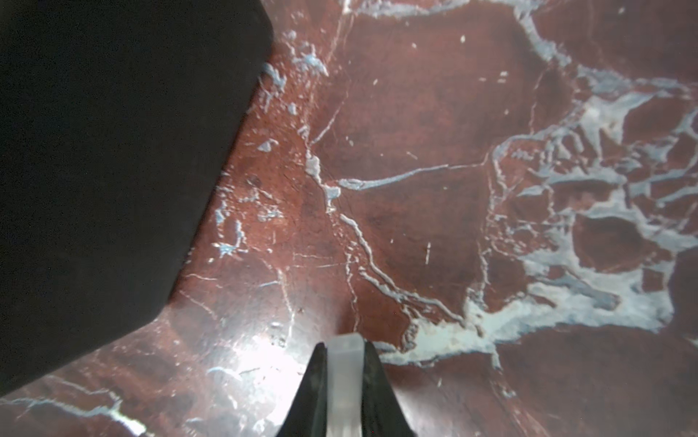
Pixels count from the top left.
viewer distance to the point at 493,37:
0.100 m
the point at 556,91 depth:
0.097 m
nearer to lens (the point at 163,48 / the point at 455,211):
the point at 163,48
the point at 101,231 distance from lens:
0.071 m
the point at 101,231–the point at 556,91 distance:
0.164 m
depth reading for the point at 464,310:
0.100 m
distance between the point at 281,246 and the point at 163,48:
0.075 m
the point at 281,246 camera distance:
0.113 m
